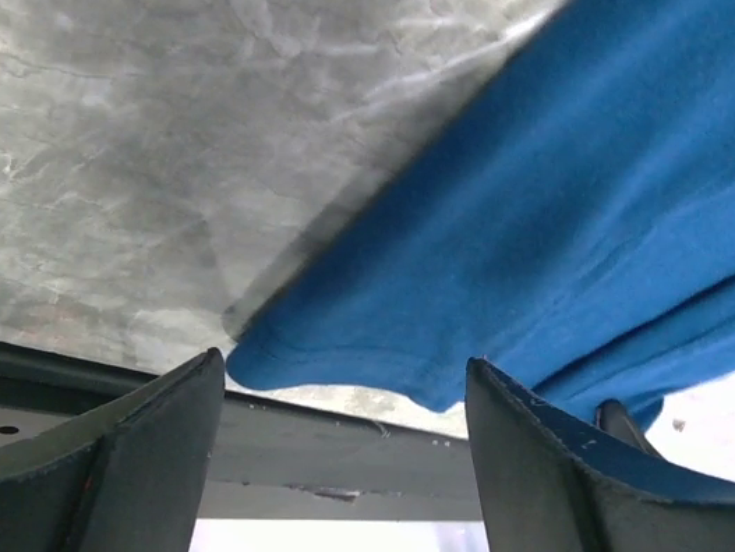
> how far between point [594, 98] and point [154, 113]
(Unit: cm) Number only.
9.3
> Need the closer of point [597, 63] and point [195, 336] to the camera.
point [597, 63]
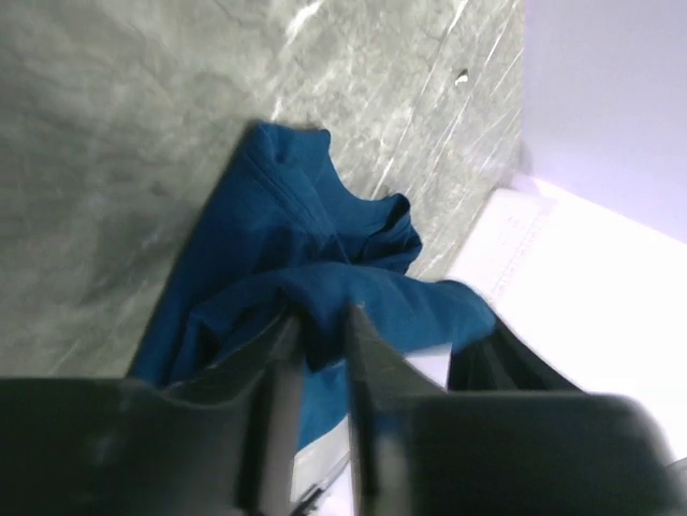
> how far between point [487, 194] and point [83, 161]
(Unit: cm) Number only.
64.3
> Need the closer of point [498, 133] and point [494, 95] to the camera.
point [494, 95]
